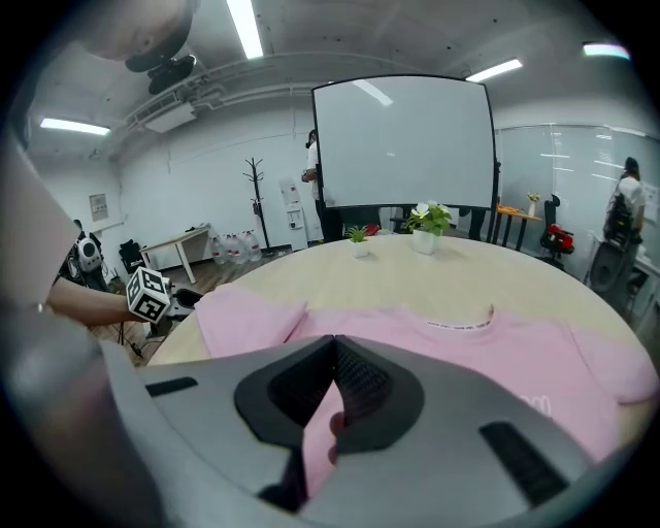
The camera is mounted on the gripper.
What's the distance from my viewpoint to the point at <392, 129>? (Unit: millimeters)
It's roughly 748 millimeters from the lens.
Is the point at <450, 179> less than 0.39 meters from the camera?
No
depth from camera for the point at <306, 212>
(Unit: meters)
It's about 2.750 meters away.
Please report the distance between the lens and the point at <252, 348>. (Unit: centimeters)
Depth: 20.0 centimeters.
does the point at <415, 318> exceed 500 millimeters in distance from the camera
No
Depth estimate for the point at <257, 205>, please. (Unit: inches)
About 97.1 inches.
